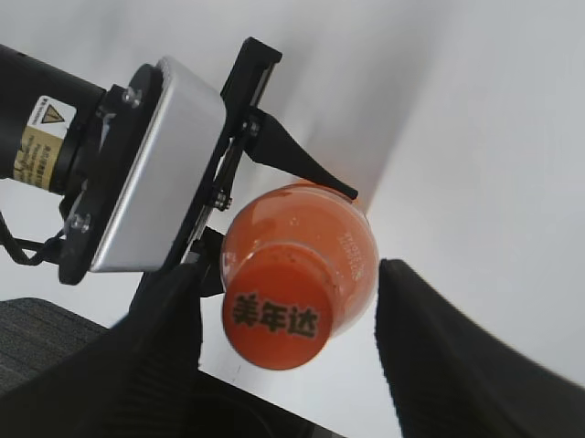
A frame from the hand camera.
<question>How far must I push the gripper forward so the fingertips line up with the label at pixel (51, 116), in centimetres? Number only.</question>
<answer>9.4</answer>
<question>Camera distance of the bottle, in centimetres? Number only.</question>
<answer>11.8</answer>
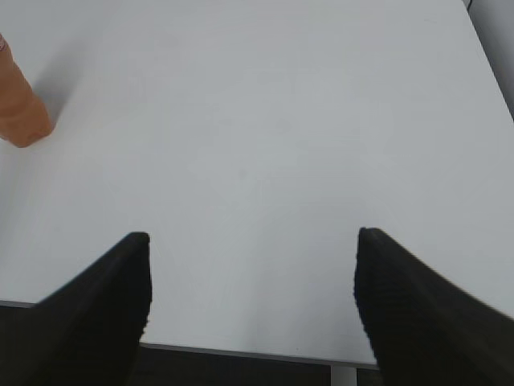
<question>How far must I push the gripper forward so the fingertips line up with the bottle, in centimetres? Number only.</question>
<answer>29.6</answer>
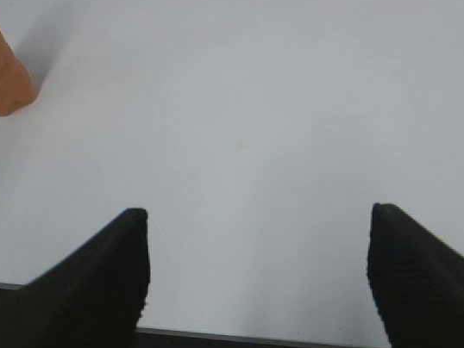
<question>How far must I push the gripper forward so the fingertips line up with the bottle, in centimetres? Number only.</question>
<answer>29.8</answer>
